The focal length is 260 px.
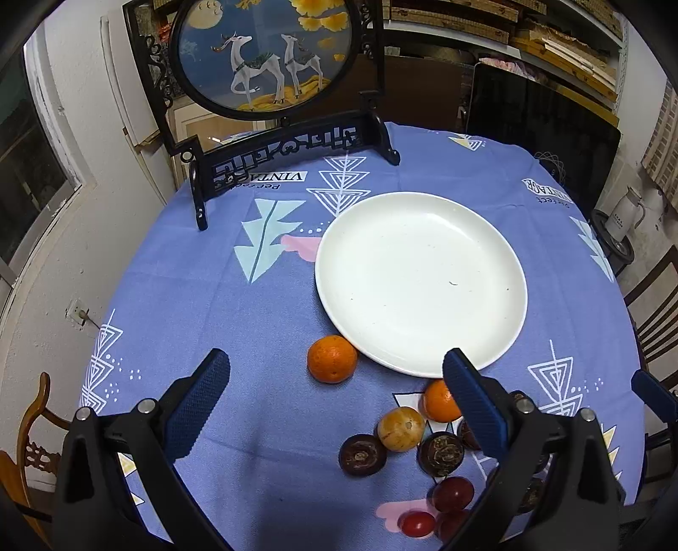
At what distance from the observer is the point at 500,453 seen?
0.174 feet

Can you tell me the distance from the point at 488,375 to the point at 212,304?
0.335 m

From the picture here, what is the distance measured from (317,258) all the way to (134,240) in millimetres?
1280

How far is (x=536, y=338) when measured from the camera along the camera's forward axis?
0.803 feet

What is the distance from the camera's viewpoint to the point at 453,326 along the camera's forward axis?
262mm

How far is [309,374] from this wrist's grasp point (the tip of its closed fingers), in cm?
13.6

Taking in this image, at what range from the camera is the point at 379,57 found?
339mm

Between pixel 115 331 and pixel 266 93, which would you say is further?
pixel 266 93

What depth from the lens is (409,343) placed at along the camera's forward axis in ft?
0.835

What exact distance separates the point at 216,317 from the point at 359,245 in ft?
0.657

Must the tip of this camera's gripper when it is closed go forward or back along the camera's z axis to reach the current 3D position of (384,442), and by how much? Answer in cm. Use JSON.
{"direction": "forward", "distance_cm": 5.3}

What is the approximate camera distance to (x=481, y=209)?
0.377 meters

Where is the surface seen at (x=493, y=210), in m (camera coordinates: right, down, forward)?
(0.270, -0.117, 0.374)

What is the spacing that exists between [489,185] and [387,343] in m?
0.378

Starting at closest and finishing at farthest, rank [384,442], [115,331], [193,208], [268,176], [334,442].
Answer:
[384,442] < [334,442] < [115,331] < [193,208] < [268,176]

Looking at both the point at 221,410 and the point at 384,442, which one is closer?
the point at 384,442

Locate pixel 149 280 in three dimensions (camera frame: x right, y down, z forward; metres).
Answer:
(-0.286, 0.003, 0.327)

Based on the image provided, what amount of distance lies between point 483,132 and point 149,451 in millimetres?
1328

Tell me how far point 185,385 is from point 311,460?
0.180 meters

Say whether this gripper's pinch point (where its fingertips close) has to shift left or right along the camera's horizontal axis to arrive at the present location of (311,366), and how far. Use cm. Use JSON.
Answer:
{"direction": "left", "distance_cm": 2.1}

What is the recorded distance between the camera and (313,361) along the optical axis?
0.729ft

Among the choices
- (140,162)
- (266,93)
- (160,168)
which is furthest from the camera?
(160,168)

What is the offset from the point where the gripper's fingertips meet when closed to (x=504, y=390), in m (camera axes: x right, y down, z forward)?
(0.060, 0.005, -0.059)

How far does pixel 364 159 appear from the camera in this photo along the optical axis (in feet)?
1.575

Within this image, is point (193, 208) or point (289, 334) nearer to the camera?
point (289, 334)

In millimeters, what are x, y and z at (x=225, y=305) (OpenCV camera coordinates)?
(-136, 33, 301)

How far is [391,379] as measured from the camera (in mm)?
241
